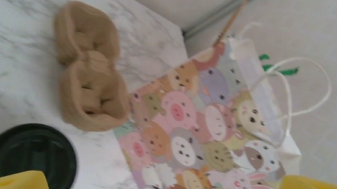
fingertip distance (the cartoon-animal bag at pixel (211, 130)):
250 millimetres
